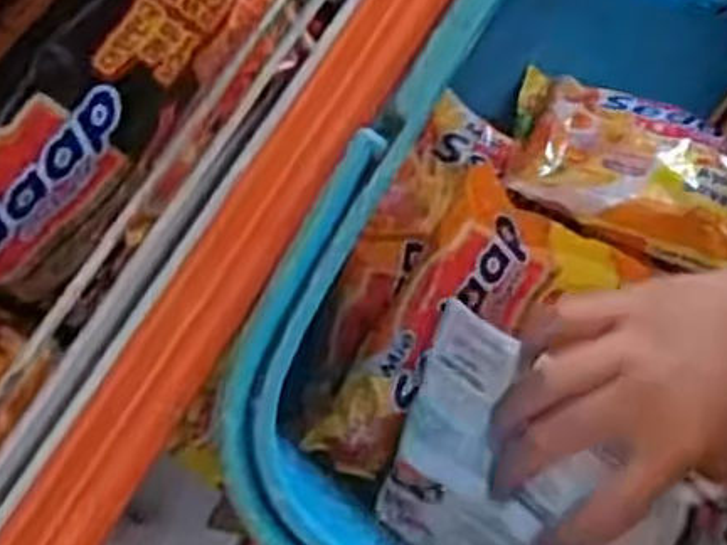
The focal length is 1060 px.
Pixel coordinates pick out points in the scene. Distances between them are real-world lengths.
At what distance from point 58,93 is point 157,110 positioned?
0.03 meters

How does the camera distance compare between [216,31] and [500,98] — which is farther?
[500,98]

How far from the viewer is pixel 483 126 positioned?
21.25 inches

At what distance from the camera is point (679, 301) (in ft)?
1.40

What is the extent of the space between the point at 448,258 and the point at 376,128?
0.324 feet

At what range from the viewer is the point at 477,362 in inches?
18.05

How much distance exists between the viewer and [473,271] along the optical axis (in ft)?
1.56

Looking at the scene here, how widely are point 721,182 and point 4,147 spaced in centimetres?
36.2

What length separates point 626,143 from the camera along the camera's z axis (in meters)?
0.54

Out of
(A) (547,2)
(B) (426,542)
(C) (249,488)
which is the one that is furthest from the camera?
(A) (547,2)

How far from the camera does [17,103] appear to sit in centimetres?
28.9

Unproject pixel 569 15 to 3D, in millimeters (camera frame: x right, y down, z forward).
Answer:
(132, -167, 668)

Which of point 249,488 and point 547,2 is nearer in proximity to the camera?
point 249,488

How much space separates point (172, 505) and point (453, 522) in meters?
0.17

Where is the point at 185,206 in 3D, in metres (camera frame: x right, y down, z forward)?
(-0.053, -0.022, 0.358)

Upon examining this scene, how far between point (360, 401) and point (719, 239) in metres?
0.20

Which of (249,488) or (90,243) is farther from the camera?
(249,488)

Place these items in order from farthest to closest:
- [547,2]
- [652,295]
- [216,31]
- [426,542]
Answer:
1. [547,2]
2. [426,542]
3. [652,295]
4. [216,31]

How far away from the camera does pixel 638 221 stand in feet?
1.72

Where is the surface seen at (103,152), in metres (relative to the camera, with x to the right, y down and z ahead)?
(-0.066, -0.033, 0.307)

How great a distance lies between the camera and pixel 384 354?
1.609ft

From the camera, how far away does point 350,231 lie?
381 mm

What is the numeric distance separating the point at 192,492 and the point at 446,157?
0.21 m
